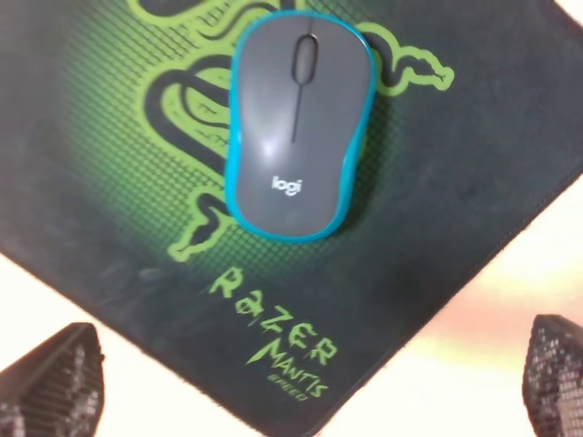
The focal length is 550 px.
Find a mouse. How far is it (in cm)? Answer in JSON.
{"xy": [304, 72], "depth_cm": 21.5}
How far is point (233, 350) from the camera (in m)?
0.29
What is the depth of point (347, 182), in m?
0.23
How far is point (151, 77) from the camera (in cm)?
24.7
